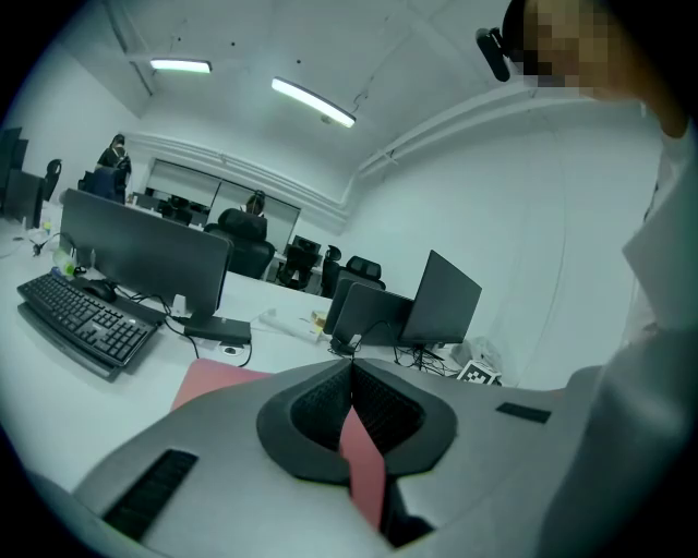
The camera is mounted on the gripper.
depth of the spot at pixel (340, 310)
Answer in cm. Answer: approximately 60.8 centimetres
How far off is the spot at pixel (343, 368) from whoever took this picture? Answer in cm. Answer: approximately 9.2 centimetres
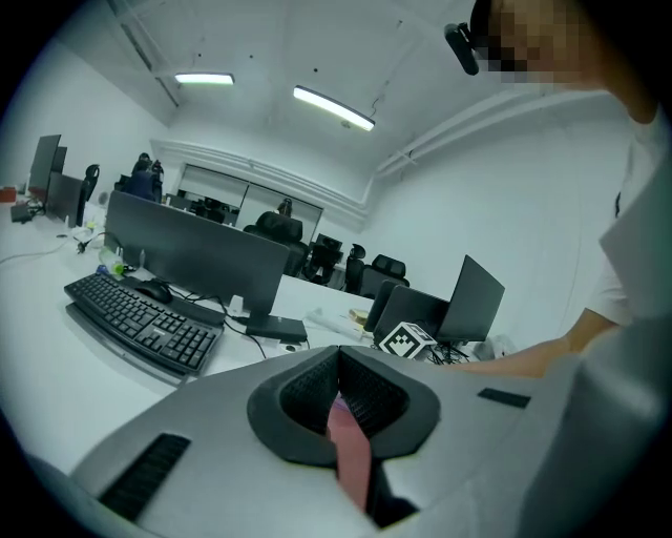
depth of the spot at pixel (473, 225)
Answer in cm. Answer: approximately 125.5 centimetres
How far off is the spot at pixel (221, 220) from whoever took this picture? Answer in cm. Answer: approximately 203.1 centimetres
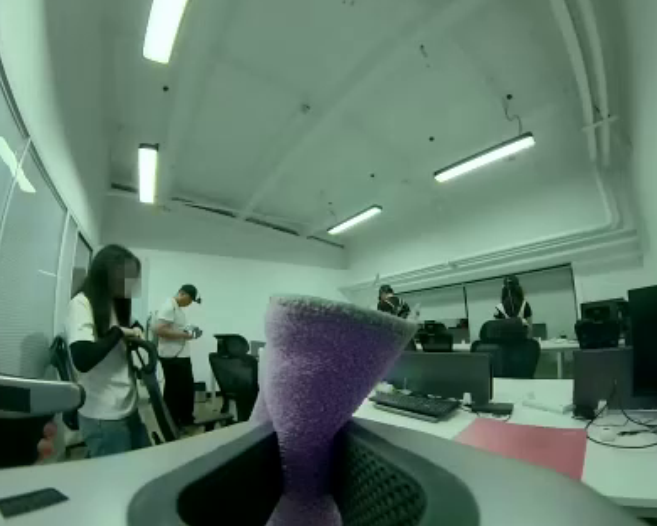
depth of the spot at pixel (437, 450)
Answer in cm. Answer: approximately 6.2 centimetres
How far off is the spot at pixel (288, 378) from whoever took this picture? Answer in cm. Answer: approximately 8.2 centimetres
